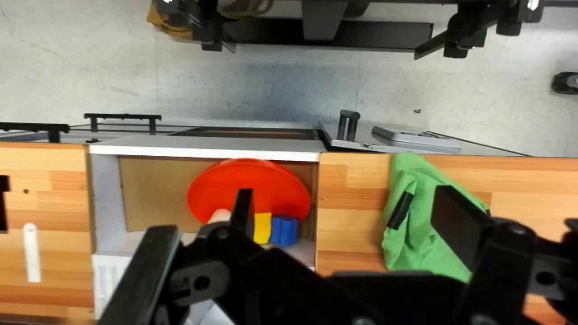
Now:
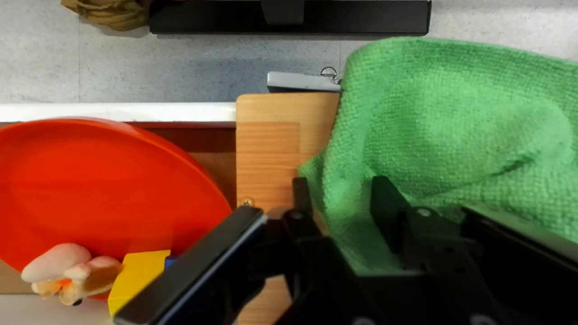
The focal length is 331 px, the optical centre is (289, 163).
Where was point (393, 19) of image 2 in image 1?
[402, 37]
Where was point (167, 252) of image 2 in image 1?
[270, 213]
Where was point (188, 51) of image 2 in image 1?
[240, 56]
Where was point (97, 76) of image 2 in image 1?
[170, 74]
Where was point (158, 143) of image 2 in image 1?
[284, 170]
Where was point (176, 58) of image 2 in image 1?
[231, 61]
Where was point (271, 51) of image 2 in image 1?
[306, 58]
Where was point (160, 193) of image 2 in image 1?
[273, 187]
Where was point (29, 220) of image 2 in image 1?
[209, 198]
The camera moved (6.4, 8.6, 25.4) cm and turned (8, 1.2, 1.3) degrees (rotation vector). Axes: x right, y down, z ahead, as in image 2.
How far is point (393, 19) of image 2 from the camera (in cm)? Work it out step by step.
Same point in image 1: (402, 37)
Lens distortion: small
Without the rotation = (402, 37) rotated by (-8, -1.2, -1.3) degrees = (388, 86)
Parallax in y = 86 - 19 = 67 px
Pixels from centre = 86 - 163 = -77 px
Depth = (focal length · move down - pixels from centre · move ahead) / parallax = (331 · 8.6 - (-77) · 25.4) / 67 = (2846.6 - (-1955.8)) / 67 = 4802.4 / 67 = 71.7 cm
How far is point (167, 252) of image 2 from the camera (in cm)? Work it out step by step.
Same point in image 1: (270, 213)
Lens distortion: small
Without the rotation = (270, 213) rotated by (-8, -1.2, -1.3) degrees = (264, 262)
Parallax in x = 264 - 167 = 97 px
Pixels from centre = 264 - 289 = -25 px
Depth = (focal length · move right - pixels from centre · move ahead) / parallax = (331 · 6.4 - (-25) · 25.4) / 97 = (2118.4 - (-635)) / 97 = 2753.4 / 97 = 28.4 cm
